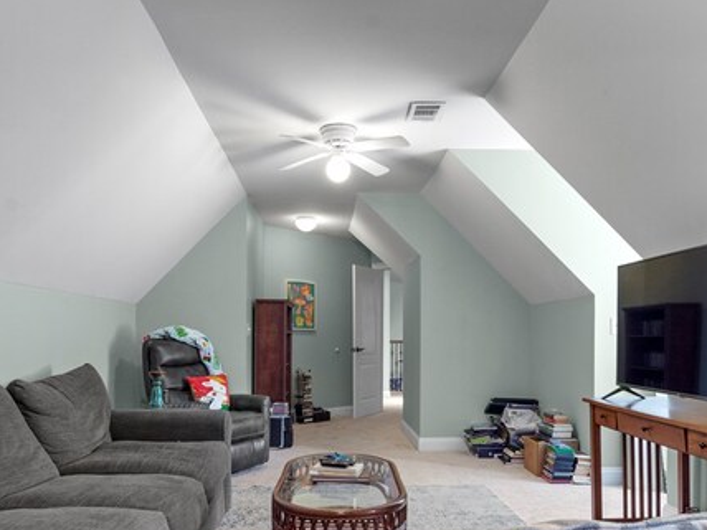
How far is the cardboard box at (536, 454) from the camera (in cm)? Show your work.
Endpoints: (535, 437), (531, 474)
Physical size ≈ 29.6 cm
Size in pixels = √((535 − 531)² + (474 − 437)²) = 37 px
Focal length ≈ 550 px
Depth = focal length × physical size ÷ size in pixels = 550 × 29.6 ÷ 37 = 440.0 cm
